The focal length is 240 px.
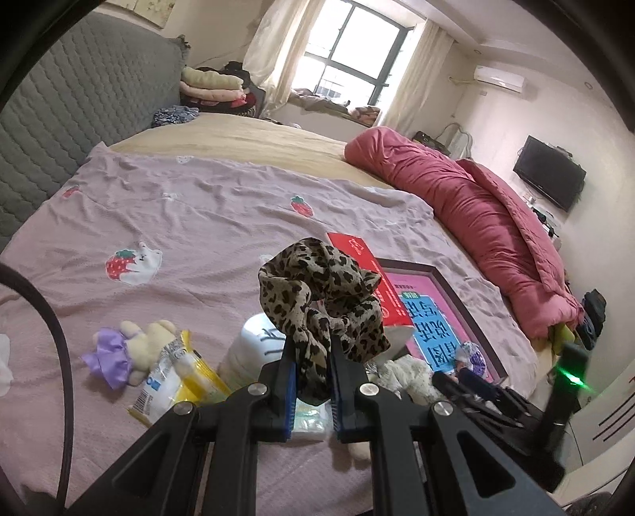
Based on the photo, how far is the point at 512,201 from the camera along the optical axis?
643mm

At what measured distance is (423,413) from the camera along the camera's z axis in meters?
0.06

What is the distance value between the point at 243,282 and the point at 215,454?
0.994 feet

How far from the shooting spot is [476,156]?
7.550 ft

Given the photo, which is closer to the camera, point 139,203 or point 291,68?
point 139,203

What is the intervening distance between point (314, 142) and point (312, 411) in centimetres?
148.5

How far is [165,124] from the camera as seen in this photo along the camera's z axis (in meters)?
0.91

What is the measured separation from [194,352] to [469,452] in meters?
0.22

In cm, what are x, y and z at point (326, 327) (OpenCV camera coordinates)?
(0.6, 2.3, 10.9)

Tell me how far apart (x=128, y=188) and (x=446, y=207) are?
1.11 m

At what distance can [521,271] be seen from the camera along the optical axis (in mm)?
579

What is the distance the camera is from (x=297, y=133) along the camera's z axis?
4.546ft

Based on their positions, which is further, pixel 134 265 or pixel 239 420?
pixel 134 265

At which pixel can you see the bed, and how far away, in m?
[222, 222], 0.429 m

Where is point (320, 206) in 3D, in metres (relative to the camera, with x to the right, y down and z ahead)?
(0.016, -0.181, 0.603)

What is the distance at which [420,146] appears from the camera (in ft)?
3.71

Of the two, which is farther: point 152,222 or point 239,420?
point 152,222

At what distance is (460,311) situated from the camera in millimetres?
445
